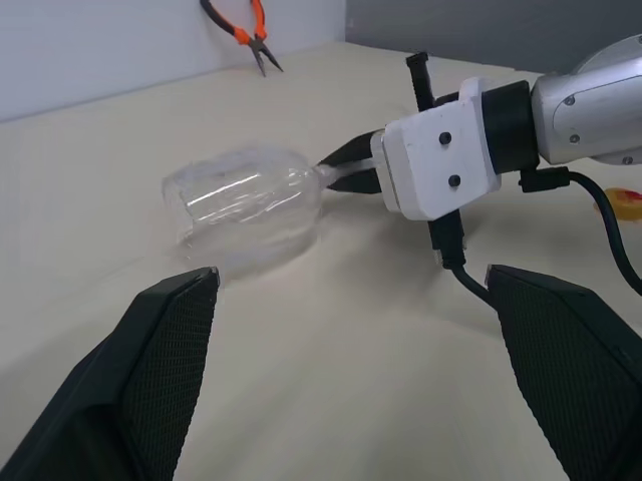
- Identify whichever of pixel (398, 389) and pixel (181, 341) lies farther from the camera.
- Pixel (398, 389)
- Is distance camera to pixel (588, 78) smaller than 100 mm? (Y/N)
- N
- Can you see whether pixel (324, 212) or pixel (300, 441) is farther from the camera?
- Pixel (324, 212)
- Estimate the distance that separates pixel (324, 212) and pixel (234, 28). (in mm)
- 469 mm
